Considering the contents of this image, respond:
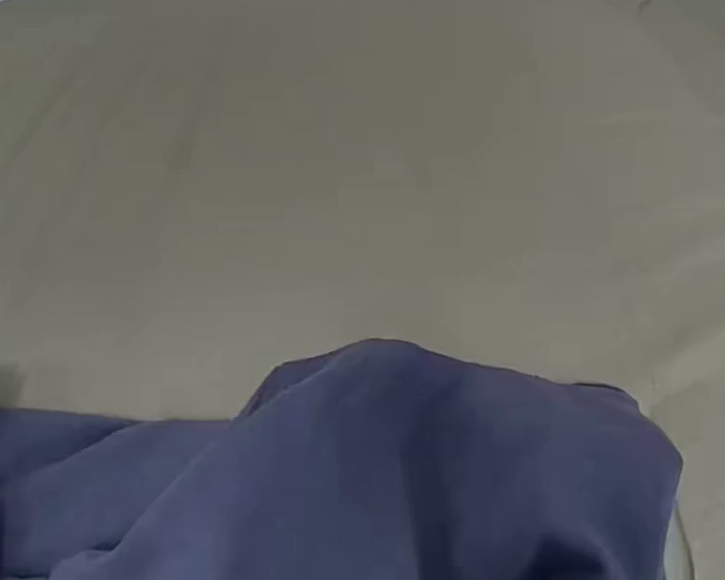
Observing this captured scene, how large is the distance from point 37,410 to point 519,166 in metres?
0.311

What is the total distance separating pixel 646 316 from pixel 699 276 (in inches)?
2.40

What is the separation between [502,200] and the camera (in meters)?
0.309

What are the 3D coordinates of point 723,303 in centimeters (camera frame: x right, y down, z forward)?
(21.1, -0.1, 26.7)

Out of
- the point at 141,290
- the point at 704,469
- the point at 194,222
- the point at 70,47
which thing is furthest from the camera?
the point at 70,47

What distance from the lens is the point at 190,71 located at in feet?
1.409

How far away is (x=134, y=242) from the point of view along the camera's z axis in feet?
0.933

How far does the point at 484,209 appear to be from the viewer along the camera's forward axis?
0.994 feet

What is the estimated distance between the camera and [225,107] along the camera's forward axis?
0.380 m

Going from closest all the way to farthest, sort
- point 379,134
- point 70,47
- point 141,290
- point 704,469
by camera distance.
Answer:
point 704,469, point 141,290, point 379,134, point 70,47

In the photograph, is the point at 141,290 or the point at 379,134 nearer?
the point at 141,290

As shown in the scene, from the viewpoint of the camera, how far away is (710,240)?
11.82 inches

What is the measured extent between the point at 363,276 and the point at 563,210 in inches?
5.25

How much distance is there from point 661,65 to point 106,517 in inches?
22.99

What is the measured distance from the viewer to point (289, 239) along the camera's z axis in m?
0.283

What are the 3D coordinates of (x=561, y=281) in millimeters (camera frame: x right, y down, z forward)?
(105, -7, 269)

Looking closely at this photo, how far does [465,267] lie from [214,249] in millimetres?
133

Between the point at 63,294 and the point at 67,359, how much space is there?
4.6cm

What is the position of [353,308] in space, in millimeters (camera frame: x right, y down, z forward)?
(-4, 9, 254)

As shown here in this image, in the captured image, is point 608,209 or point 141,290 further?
point 608,209

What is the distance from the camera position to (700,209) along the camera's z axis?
31.8 cm

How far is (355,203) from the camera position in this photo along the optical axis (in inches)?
11.97
